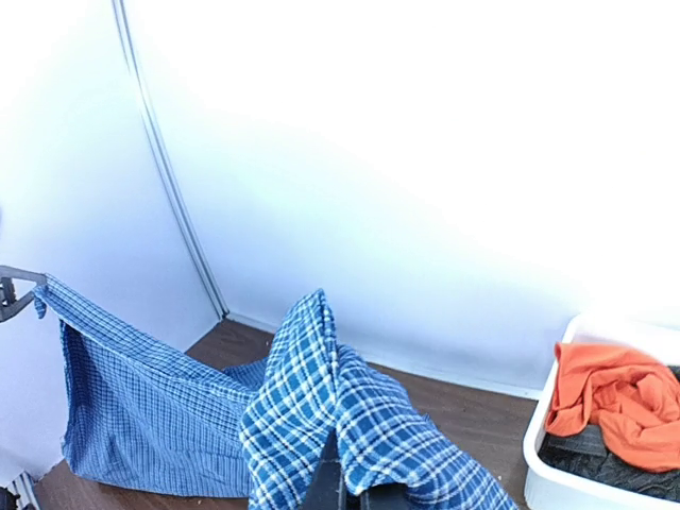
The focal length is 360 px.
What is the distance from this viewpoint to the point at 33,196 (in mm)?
548

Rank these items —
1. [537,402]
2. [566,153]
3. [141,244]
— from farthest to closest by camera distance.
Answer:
1. [141,244]
2. [537,402]
3. [566,153]

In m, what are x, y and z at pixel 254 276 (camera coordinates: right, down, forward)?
(-0.216, 0.057, 0.841)

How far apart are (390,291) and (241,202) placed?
1.181 ft

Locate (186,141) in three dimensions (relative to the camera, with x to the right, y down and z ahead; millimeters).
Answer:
(-362, -253, 742)

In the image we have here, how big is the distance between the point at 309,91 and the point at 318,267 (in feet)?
1.092

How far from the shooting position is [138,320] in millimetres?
806

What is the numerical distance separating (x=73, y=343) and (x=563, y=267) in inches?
26.59

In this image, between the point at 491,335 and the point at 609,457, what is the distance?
0.283m

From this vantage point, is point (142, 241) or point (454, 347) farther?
point (142, 241)

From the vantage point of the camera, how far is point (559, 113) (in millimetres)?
355

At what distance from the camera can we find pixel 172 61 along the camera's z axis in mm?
642

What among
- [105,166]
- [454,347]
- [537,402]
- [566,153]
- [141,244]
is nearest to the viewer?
[566,153]

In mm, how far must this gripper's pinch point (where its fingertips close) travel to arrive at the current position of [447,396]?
565

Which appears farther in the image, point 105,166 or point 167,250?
point 167,250

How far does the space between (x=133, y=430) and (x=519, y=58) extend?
2.397 feet

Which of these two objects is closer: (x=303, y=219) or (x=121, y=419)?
(x=121, y=419)

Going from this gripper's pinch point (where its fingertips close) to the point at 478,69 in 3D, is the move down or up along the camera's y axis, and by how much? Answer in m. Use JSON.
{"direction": "up", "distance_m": 0.279}

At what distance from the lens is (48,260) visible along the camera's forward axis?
1.940 ft

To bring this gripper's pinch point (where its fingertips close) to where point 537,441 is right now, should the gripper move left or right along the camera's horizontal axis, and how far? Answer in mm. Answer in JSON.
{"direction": "right", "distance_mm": 209}

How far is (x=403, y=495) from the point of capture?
0.196 feet

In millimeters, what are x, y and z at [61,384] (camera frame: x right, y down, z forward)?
(-650, 300, 608)

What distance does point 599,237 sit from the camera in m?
0.392

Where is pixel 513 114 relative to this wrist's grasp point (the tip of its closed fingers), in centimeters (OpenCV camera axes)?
(20.5, -22.5, 29.5)

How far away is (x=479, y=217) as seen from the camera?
0.479 meters

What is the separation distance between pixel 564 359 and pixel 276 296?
631 millimetres

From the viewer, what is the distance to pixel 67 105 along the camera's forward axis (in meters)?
0.578
